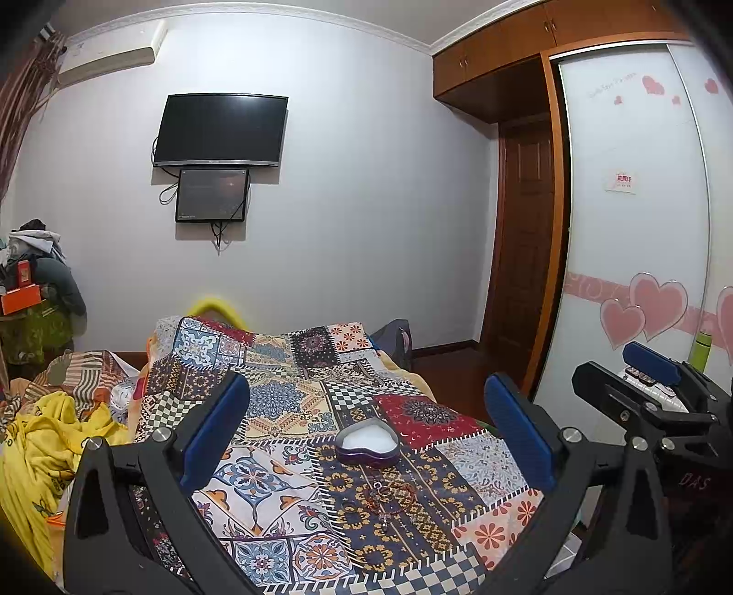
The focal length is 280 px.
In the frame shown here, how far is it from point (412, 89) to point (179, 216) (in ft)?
5.820

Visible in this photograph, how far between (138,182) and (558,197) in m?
2.157

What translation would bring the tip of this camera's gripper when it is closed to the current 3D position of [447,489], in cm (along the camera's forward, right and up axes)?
(18.0, 11.1, -23.5)

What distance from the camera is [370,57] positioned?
145.7 centimetres

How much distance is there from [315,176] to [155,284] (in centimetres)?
113.6

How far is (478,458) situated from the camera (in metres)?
0.366

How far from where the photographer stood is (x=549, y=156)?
1562 mm

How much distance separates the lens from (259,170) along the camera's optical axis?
1395 millimetres

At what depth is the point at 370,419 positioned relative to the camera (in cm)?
45.7

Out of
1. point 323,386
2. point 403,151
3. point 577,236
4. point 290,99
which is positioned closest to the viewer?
point 323,386

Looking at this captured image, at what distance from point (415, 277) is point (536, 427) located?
1959mm

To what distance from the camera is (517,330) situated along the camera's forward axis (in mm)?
1952

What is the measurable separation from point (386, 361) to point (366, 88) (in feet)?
5.644

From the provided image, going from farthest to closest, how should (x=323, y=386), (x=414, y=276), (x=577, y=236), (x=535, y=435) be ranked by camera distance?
(x=414, y=276), (x=577, y=236), (x=323, y=386), (x=535, y=435)

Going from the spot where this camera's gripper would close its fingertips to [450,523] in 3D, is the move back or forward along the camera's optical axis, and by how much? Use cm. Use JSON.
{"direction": "forward", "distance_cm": 11.9}

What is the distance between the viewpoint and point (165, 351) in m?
0.639

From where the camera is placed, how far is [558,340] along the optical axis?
109.4cm

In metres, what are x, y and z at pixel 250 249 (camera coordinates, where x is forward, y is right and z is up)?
(1.483, -0.662, 0.260)

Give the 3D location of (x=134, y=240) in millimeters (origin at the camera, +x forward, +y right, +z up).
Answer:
(1155, -1308, 309)

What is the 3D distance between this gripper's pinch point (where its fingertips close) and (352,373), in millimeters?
754

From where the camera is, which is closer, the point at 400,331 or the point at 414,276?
the point at 400,331

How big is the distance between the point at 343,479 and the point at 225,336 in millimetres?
605

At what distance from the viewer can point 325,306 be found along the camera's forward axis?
5.754 ft

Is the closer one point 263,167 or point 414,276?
point 263,167

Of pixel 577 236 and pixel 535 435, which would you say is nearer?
pixel 535 435

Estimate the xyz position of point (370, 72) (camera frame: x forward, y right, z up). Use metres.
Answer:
(1.490, 0.020, 1.542)

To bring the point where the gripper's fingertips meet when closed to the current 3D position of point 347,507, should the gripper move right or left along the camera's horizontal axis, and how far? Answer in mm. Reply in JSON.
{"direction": "left", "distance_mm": 27}
